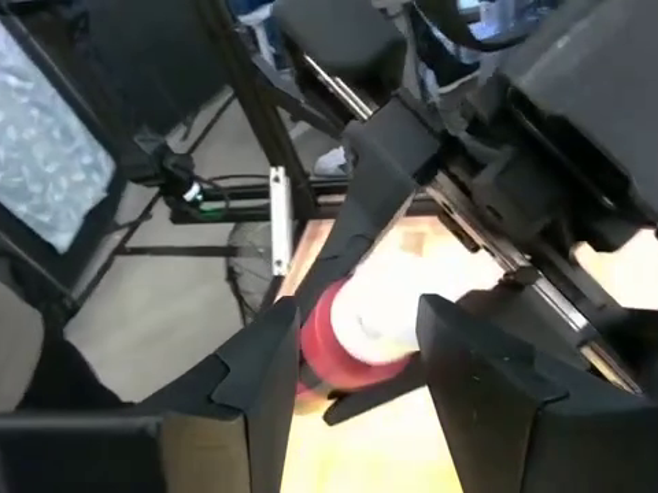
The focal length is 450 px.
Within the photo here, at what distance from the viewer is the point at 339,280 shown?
137mm

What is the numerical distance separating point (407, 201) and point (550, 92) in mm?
57

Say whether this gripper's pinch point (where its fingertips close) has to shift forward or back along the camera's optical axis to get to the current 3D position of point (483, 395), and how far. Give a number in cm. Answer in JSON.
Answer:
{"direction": "back", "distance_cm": 3.0}

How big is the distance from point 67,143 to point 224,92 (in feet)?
4.724

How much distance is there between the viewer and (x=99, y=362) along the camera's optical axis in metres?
1.841

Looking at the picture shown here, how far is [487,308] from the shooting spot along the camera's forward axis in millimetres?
132

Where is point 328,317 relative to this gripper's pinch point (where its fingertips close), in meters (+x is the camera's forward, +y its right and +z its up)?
(0.020, -0.010, -0.002)

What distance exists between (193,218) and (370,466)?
527mm

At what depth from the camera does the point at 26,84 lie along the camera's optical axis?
2188 millimetres

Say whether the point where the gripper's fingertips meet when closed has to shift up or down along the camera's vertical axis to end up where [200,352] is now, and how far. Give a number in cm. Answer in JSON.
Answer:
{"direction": "down", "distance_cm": 38.6}

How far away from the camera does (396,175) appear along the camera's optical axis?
0.420ft

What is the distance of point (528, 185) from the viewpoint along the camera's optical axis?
118 millimetres

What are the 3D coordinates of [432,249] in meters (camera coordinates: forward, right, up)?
(0.575, 0.133, -0.004)

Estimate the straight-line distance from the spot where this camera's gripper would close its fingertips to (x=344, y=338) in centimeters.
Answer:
1.7

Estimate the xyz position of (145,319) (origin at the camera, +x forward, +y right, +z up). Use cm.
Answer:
(193.2, -80.0, -32.0)

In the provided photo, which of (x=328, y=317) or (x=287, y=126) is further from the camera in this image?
(x=287, y=126)

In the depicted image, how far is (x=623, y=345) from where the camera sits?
0.136 meters

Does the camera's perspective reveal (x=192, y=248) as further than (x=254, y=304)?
Yes

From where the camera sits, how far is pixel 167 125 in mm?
3200

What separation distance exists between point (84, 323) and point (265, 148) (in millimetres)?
1852

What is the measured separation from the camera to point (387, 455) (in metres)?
0.421

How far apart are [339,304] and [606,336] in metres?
0.083

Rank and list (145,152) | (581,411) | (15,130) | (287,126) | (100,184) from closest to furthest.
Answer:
1. (581,411)
2. (287,126)
3. (145,152)
4. (15,130)
5. (100,184)

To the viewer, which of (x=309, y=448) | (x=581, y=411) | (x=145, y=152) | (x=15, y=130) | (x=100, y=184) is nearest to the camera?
(x=581, y=411)

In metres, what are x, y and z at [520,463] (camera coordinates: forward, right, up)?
(0.068, 0.029, -0.033)

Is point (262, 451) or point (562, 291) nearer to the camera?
point (262, 451)

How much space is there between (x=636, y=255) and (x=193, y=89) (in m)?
3.365
